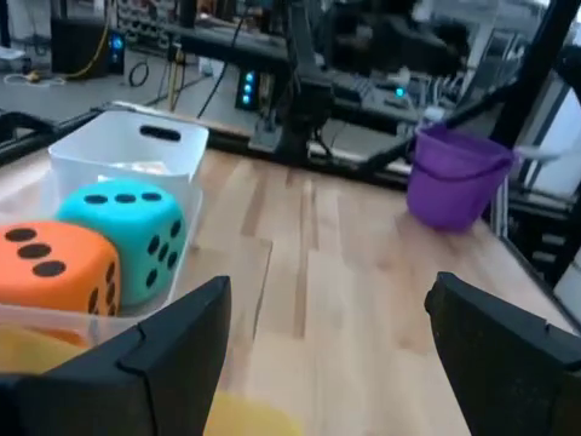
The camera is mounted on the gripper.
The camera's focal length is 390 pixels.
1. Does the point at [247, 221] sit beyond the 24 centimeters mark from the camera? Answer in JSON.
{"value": true}
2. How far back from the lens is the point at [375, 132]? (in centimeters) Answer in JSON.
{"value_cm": 115}
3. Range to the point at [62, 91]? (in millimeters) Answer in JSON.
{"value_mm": 3813}
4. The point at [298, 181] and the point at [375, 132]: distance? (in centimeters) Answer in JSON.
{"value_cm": 57}
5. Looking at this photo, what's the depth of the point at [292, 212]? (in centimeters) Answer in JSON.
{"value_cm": 56}
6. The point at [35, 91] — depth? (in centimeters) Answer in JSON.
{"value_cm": 364}
